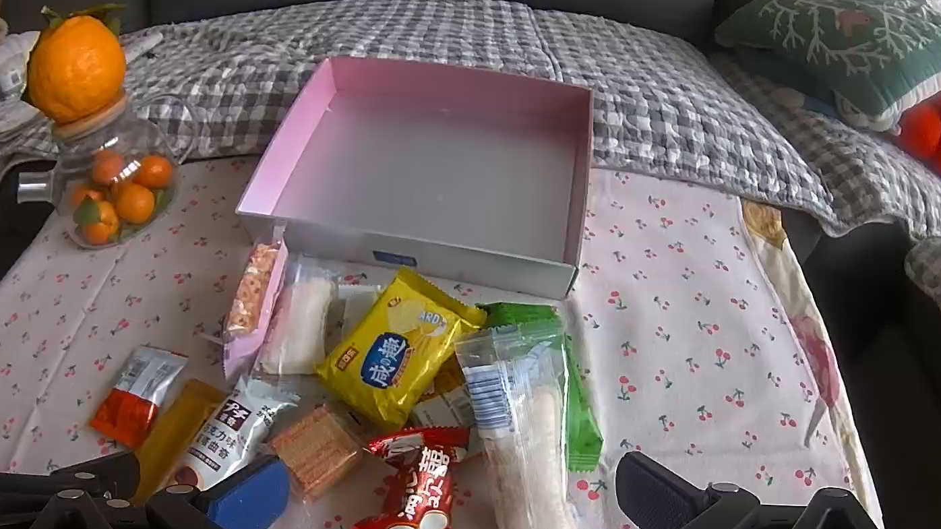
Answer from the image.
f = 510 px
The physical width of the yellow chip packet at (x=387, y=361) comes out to 5.4 cm.
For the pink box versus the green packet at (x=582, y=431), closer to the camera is the green packet.
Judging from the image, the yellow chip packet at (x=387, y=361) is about 8.8 cm long.
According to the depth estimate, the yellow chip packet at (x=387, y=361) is 27.7 cm from the camera.
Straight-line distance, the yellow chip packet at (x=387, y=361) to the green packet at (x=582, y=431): 11.2 cm.
